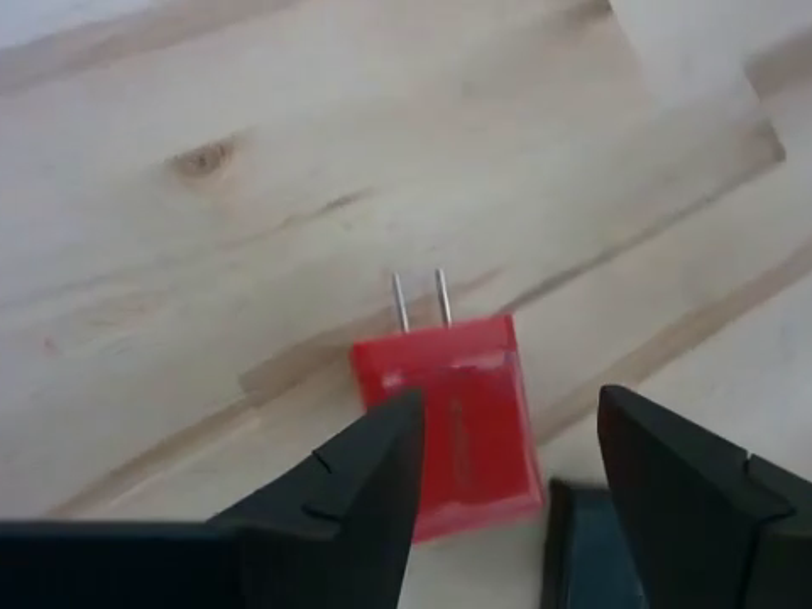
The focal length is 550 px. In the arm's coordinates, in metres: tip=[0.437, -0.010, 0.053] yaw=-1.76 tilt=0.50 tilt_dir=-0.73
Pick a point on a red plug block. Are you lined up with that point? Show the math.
Red plug block: pixel (462, 422)
Spot straight below the gripper: (463, 391)
Error right in the picture: about 0.000 m
Error up in the picture: about -0.008 m
Picture right, in the arm's axes = (cos(yaw), sin(yaw)) = (cos(-1.76), sin(-1.76)) = (-0.188, -0.982)
Picture up, in the arm's axes = (-sin(yaw), cos(yaw)) = (0.982, -0.188)
Move = error right * picture right + error up * picture up = 0.000 * (-0.188, -0.982) + (-0.008) * (0.982, -0.188) = (-0.008, 0.002) m
Target = tip + move = (0.437, -0.010) + (-0.008, 0.002) = (0.429, -0.008) m
Length of the move = sqrt((-0.008)^2 + 0.002^2) = 0.008 m
Lined up (within 0.02 m)? 0.008 < 0.02, so yes
